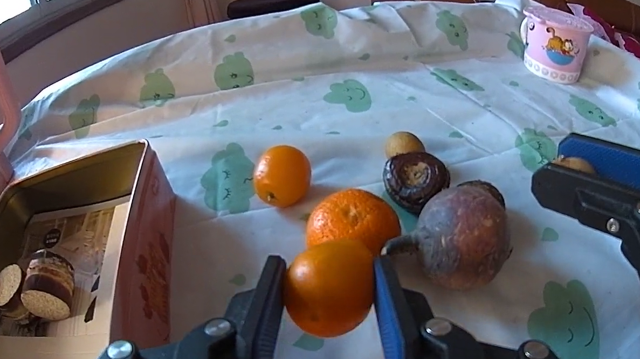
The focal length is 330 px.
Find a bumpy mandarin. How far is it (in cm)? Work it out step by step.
Position in the image: (352, 219)
Endpoints: (309, 215), (400, 227)
Apparent size = √((400 − 309)² + (227 − 215)²) = 92 px
Real size ≈ 4.3 cm
Distance = focal length × real size ÷ apparent size = 330 × 4.3 ÷ 92 = 15.4 cm
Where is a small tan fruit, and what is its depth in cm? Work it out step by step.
Position in the image: (405, 142)
Endpoints: (385, 146), (420, 139)
Apparent size = √((420 − 385)² + (146 − 139)²) = 36 px
Real size ≈ 2.4 cm
Distance = focal length × real size ÷ apparent size = 330 × 2.4 ÷ 36 = 22.0 cm
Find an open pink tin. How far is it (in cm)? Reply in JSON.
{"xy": [143, 223], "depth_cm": 15.0}
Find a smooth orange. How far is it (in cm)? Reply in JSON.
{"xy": [329, 289], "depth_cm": 10.3}
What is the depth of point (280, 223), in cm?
19.3
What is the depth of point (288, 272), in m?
0.11
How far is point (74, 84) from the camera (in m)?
0.31
